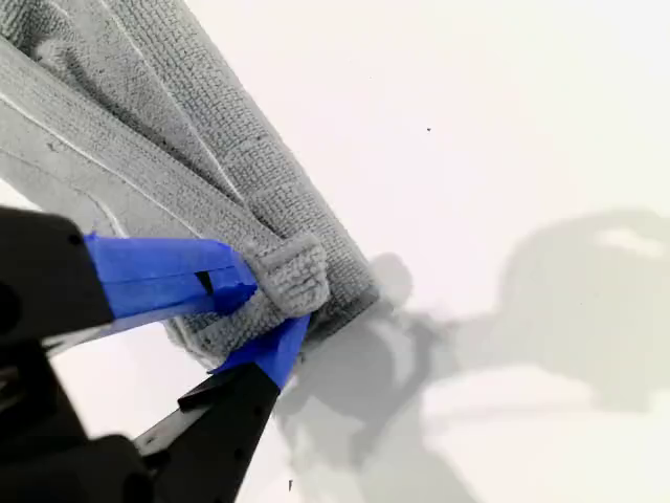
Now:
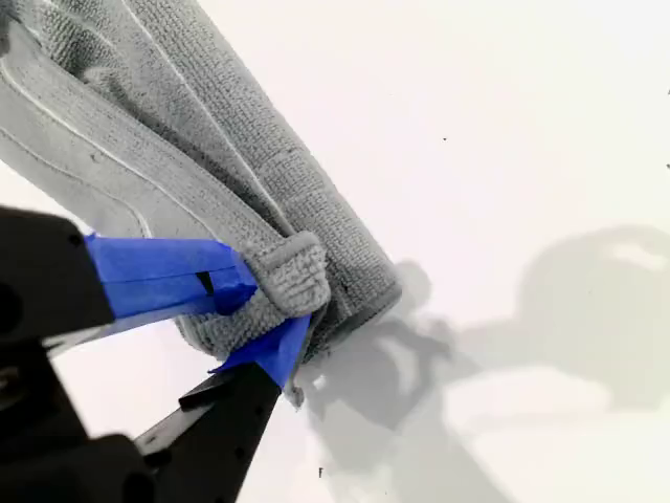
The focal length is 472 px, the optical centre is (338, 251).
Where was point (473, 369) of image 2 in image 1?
[455, 368]
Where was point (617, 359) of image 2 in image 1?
[605, 358]
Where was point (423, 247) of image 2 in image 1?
[403, 240]
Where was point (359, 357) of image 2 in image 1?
[337, 356]
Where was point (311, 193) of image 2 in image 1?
[281, 186]
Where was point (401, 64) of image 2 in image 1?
[380, 44]
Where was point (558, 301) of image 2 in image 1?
[544, 297]
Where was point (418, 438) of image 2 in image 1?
[397, 440]
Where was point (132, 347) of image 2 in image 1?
[102, 344]
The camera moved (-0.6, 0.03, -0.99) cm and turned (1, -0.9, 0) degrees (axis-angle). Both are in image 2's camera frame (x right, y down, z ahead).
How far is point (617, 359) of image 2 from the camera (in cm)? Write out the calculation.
In image 1: (605, 358)
Lens distortion: small
Corrected for the turn = (605, 358) rotated by (-1, 0.9, 0) degrees = (616, 368)
Parallax in y = 368 - 359 = 9 px, too small to triangulate
Depth ≈ 15.6 cm
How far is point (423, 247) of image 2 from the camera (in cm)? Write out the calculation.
In image 1: (403, 240)
Lens distortion: small
Corrected for the turn = (403, 240) rotated by (-1, 0.9, 0) degrees = (411, 248)
Parallax in x = 411 - 423 = -12 px
Pixels from centre = 411 - 338 = 73 px
Depth = (focal length · move right - pixels from centre · move ahead) / parallax = (472 · (-0.6) - 73 · (-0.99)) / (-12) = (-283.2 - (-72.27)) / (-12) = -210.93 / (-12) = 17.6 cm
